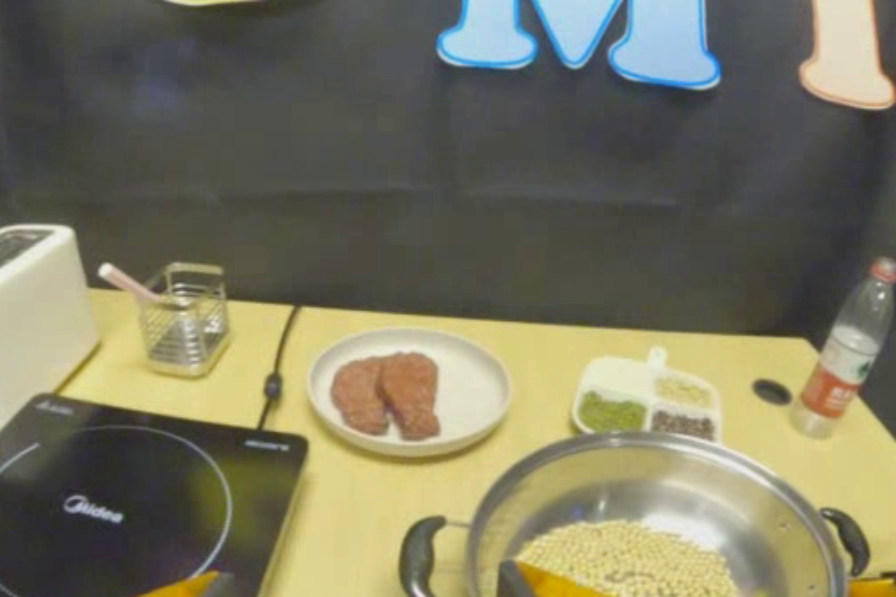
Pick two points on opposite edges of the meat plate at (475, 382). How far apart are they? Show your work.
True size ≈ 20.9 cm
Opposite edges: (308, 392), (511, 392)
Apparent size = 511 - 308 = 203 px
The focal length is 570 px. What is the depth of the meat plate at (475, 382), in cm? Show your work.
Distance = focal length * true size / apparent size = 570 * 20.9 / 203 = 58.7 cm
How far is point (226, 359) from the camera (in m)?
0.649
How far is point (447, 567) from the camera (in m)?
0.375
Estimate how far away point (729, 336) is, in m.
0.720
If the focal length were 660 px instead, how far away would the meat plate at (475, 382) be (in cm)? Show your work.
Distance = focal length * true size / apparent size = 660 * 20.9 / 203 = 68.0 cm
